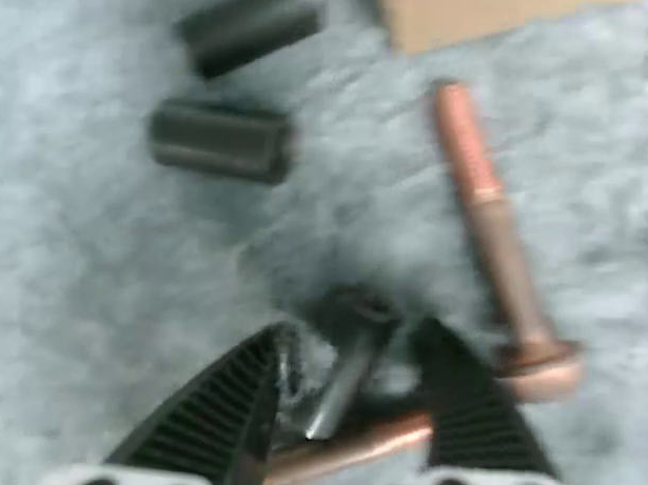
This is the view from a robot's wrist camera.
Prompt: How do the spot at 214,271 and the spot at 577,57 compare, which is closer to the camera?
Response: the spot at 577,57

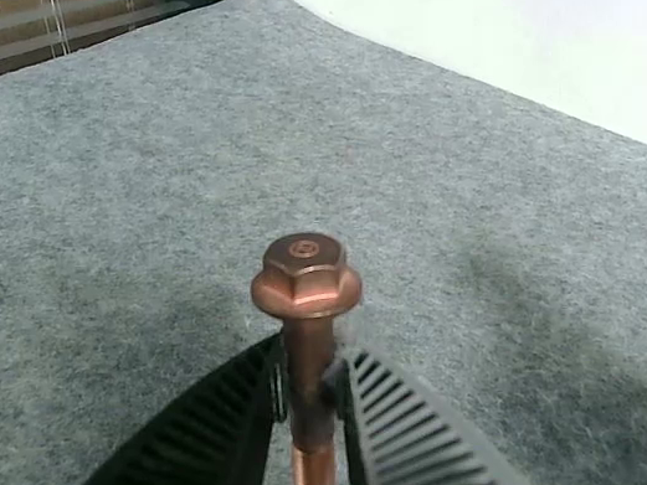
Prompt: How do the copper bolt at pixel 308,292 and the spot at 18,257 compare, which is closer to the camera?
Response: the copper bolt at pixel 308,292

